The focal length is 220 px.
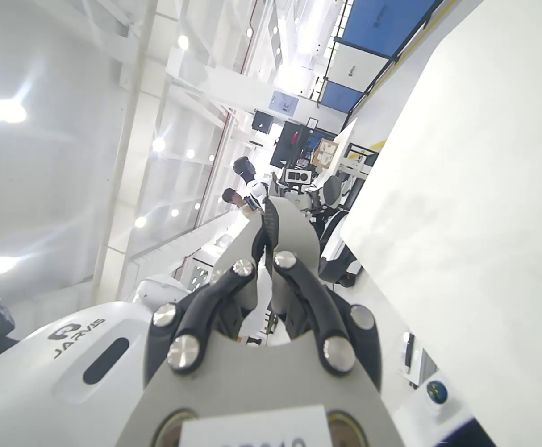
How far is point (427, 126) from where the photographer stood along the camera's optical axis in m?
0.416

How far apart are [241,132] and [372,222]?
23.333 feet

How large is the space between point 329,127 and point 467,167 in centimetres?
551.9

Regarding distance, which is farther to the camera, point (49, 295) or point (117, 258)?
point (117, 258)

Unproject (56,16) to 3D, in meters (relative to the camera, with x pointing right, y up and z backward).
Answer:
(-3.068, 2.957, -2.633)

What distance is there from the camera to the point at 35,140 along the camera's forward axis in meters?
3.006

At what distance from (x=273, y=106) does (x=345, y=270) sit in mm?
4735

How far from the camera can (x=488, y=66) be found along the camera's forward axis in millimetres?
307

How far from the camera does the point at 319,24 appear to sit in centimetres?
515.5

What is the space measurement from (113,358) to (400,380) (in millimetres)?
1378

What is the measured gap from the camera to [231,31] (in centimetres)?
550.9

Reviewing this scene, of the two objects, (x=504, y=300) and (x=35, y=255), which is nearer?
(x=504, y=300)

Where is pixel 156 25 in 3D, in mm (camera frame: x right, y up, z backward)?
(-2276, 3942, -3748)

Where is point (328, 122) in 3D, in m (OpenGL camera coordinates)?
(1.513, 2.623, -5.046)

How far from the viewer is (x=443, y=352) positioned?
0.219m

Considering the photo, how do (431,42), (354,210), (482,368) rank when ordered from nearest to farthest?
(482,368) < (354,210) < (431,42)

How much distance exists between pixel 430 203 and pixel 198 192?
726.1 cm

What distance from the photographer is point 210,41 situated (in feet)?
16.796

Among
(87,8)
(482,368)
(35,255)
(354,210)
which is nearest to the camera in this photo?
(482,368)

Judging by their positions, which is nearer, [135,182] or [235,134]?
[135,182]

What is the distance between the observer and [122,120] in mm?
4309

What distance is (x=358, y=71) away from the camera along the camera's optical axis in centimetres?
365.6

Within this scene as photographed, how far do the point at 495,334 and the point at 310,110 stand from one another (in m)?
5.747
